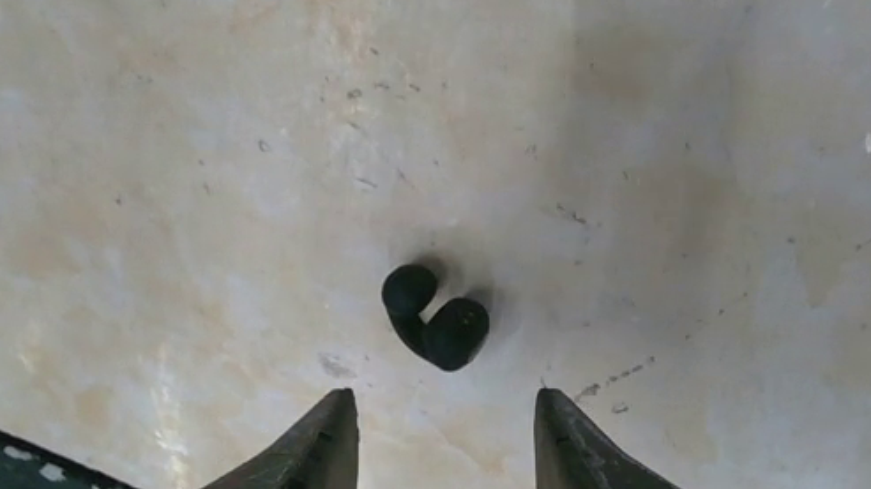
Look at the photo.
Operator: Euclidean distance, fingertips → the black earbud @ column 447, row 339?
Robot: 2.4 cm
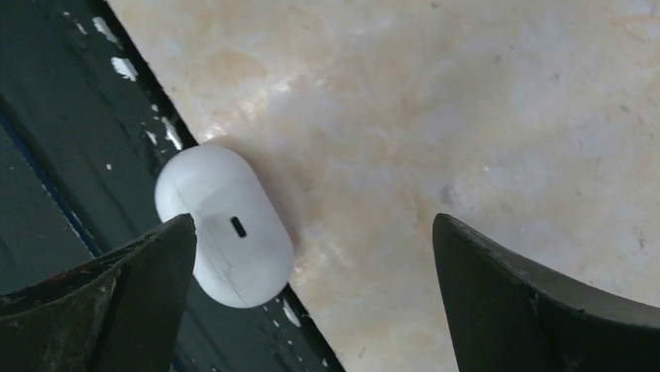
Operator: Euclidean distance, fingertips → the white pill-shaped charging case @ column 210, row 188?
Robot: 4.1 cm
